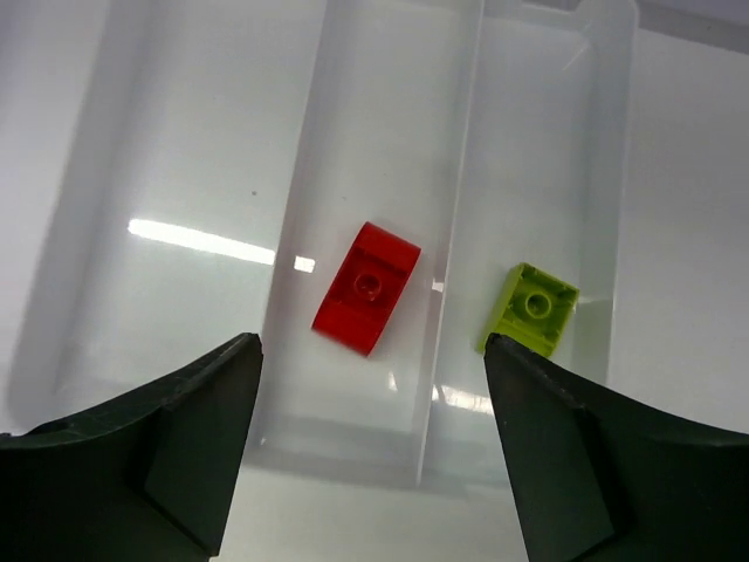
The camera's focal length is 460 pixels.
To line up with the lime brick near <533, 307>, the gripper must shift right.
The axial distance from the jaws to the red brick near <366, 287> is 2.4 inches.
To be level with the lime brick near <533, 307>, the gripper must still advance 2.2 inches.
